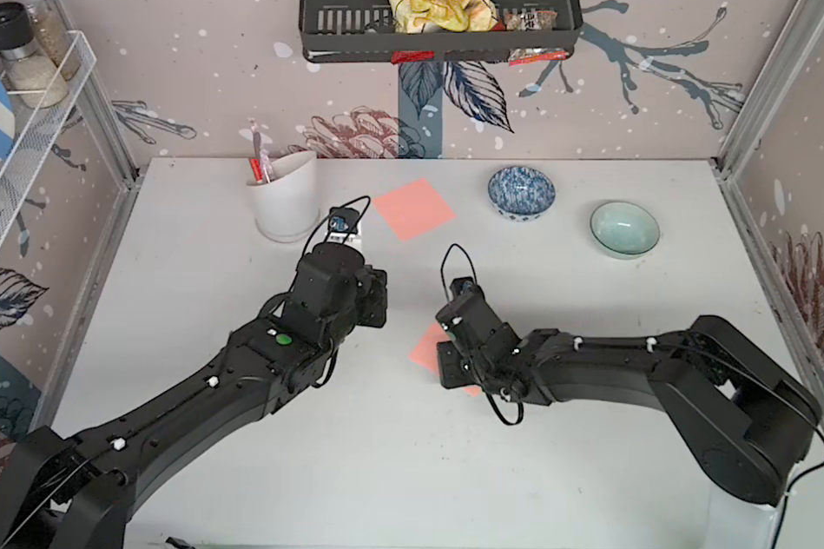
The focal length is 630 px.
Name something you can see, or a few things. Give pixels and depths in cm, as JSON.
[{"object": "black lid spice jar", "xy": [37, 81], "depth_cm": 84.9}]
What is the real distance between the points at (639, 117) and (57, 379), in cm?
113.5
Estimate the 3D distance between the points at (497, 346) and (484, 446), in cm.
21.3
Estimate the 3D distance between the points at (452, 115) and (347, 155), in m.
0.224
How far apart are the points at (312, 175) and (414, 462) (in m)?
0.458
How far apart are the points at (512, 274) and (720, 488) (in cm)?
57.7
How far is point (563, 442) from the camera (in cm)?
88.1
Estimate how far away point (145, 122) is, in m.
1.201
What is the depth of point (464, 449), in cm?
89.0
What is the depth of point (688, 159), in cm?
126.2
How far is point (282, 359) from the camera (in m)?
0.600
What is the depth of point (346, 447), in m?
0.886
